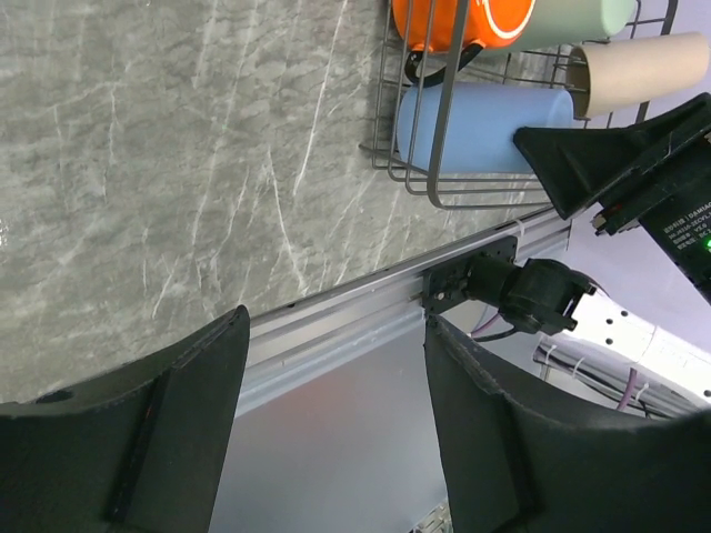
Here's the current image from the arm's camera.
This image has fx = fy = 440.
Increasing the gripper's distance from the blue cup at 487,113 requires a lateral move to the left.
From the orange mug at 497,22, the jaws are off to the left as seen in the photo.
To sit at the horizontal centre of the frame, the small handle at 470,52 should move left.
